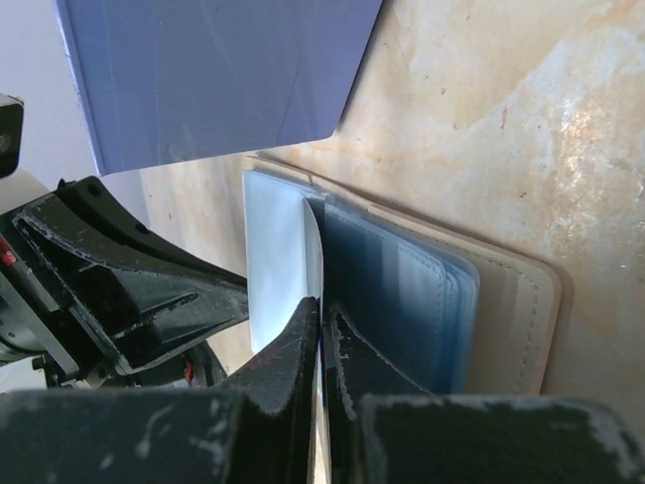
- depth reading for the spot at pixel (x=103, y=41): 8.6 cm
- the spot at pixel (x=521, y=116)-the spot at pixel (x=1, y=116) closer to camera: the spot at pixel (x=521, y=116)
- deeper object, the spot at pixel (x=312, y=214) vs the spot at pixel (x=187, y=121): the spot at pixel (x=312, y=214)
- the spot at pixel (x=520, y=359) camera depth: 9.5 cm
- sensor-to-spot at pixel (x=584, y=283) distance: 7.8 cm
